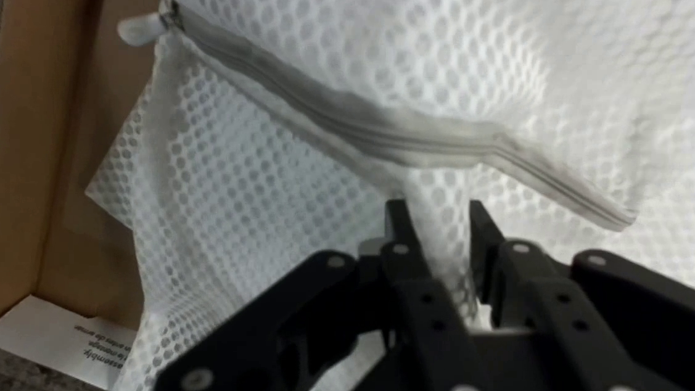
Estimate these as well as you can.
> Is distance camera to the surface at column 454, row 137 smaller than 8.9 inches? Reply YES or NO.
YES
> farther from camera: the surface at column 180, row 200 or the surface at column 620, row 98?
surface at column 180, row 200
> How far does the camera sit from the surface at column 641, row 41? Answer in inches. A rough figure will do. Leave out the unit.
6
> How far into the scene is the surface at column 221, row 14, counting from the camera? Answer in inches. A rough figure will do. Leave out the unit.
5
